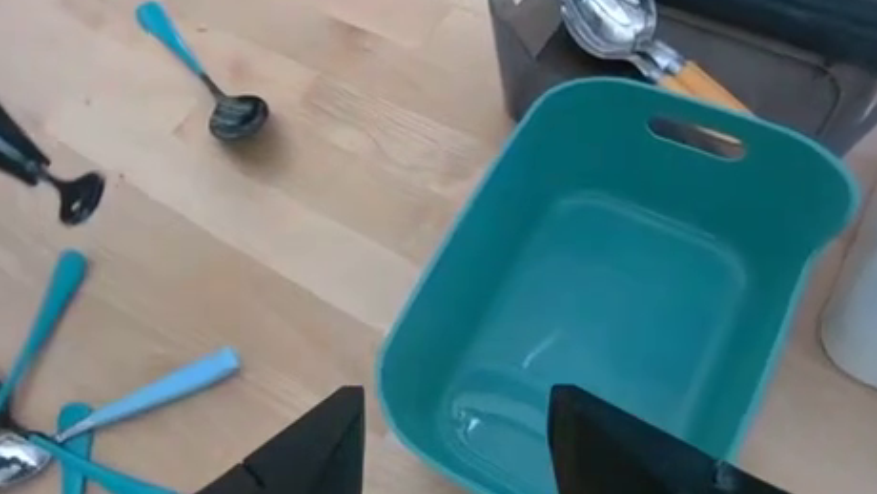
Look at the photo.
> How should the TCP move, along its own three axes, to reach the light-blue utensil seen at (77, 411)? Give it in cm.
Go 19.3 centimetres left, 12.5 centimetres down and 21.1 centimetres forward.
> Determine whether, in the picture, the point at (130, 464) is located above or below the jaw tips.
The point at (130, 464) appears below the jaw tips in the picture.
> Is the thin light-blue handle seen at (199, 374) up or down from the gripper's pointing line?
It's down in the gripper's frame.
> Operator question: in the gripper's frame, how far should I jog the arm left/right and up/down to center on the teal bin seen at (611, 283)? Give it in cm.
To line the gripper up with the teal bin seen at (611, 283) in its own frame, it should move 10.6 centimetres right and 5.2 centimetres down.
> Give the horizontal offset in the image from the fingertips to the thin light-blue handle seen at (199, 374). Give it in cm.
Close to 12.0 centimetres left.
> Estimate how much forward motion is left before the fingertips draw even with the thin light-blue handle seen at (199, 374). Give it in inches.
Approximately 8.3 inches.
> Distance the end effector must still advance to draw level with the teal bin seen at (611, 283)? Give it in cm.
Approx. 22.2 centimetres.
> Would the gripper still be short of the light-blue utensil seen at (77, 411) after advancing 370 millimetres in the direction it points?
No
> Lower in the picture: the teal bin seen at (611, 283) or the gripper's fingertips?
In the picture, the gripper's fingertips appear lower than the teal bin seen at (611, 283).
